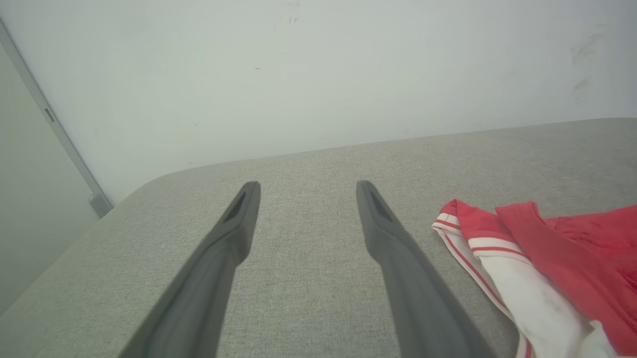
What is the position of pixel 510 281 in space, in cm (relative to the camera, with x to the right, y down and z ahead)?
(14.3, 8.3, 17.7)

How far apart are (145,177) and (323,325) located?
2.666 feet

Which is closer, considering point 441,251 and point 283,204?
point 441,251

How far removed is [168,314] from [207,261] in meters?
0.017

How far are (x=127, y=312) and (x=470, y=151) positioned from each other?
503 mm

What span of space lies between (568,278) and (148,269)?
39.2cm

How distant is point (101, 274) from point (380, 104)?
650 millimetres

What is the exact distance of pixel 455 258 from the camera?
0.230 metres

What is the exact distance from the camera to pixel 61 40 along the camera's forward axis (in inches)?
22.56

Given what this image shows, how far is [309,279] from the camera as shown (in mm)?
234

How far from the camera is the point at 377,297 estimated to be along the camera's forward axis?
0.211m

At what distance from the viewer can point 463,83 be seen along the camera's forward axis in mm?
636

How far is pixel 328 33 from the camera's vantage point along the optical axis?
57.9cm

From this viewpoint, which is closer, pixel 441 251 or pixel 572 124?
pixel 441 251

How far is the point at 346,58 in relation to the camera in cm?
60.5

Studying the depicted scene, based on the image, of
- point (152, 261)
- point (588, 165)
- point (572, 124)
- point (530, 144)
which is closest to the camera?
point (152, 261)

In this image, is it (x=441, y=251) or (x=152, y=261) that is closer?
(x=441, y=251)

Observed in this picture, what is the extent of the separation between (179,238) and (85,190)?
719mm

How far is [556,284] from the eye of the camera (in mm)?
172

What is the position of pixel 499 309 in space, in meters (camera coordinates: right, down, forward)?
(0.144, 0.112, 0.189)

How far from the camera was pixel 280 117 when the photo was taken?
67.5 cm

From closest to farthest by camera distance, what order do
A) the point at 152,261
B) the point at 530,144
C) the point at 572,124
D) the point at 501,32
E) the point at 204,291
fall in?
the point at 204,291 < the point at 152,261 < the point at 530,144 < the point at 572,124 < the point at 501,32

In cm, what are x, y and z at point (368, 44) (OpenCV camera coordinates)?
(11.8, -30.9, 58.9)
